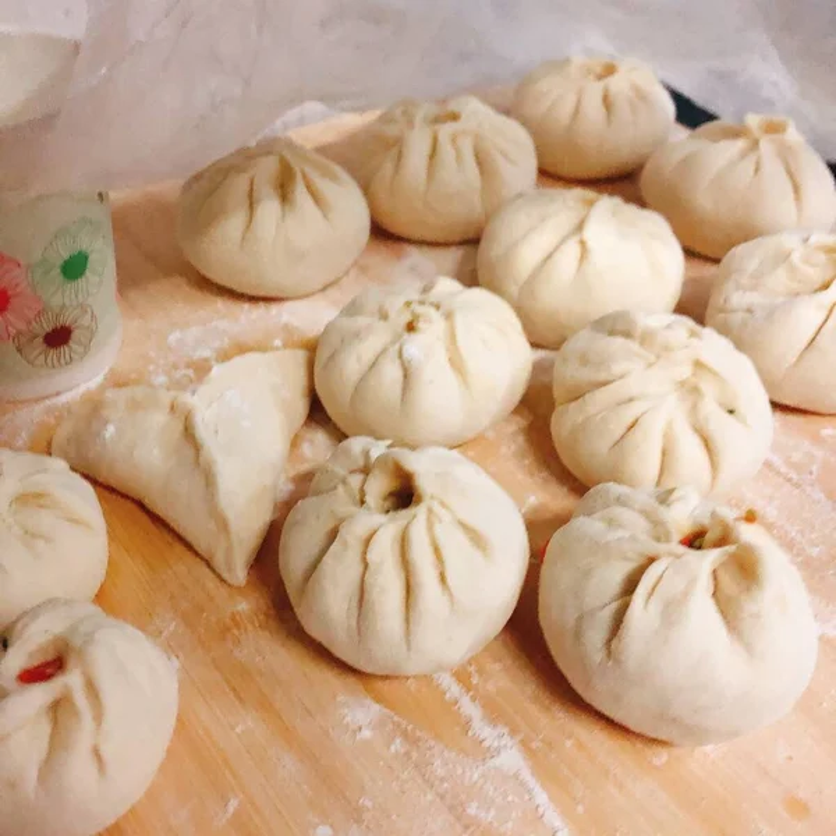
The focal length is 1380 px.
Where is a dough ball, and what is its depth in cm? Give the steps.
Location: (676, 616)
Endpoints: (556, 535), (799, 694)
Span in pixels = √((799 − 556)² + (694 − 535)²) = 290 px
True span ≈ 8.4 cm
Depth = focal length × true span / span in pixels = 1380 × 8.4 / 290 = 40.0 cm
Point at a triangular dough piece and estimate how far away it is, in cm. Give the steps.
Location: (199, 450)
Endpoints: (55, 453), (297, 431)
Span in pixels = √((297 − 55)² + (453 − 431)²) = 243 px
True span ≈ 8.2 cm
Depth = focal length × true span / span in pixels = 1380 × 8.2 / 243 = 46.6 cm
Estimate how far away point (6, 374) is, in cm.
48.5
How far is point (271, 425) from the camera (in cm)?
47.3
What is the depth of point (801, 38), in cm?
49.4
